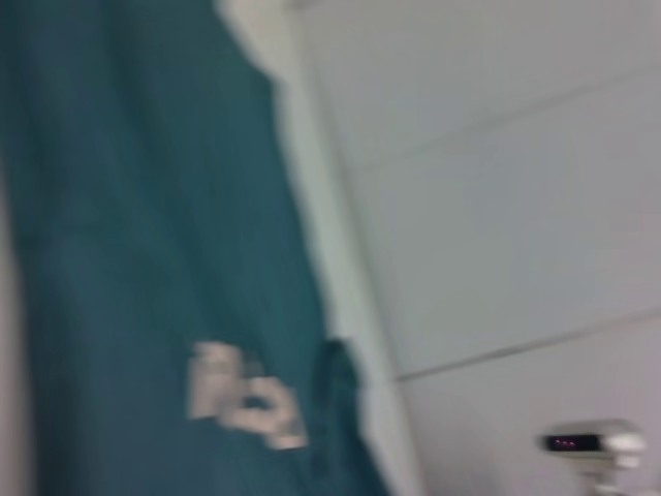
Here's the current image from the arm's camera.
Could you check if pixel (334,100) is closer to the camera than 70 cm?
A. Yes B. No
B
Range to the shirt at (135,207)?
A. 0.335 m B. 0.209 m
A
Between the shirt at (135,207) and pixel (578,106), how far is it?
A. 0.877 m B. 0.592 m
A
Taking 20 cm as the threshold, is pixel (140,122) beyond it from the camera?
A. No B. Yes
B
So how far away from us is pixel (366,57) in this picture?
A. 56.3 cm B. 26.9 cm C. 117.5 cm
C
